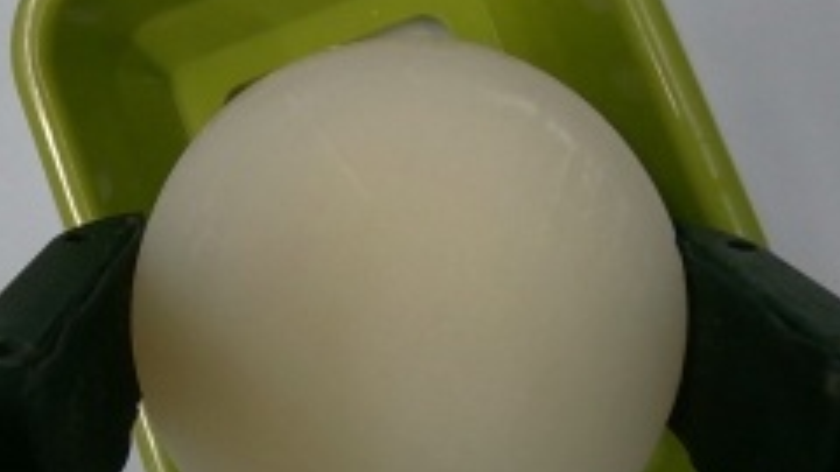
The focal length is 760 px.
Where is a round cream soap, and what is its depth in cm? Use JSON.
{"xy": [411, 316], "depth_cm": 6.8}
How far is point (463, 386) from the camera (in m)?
0.068
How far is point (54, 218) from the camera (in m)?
0.147
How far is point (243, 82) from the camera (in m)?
0.137
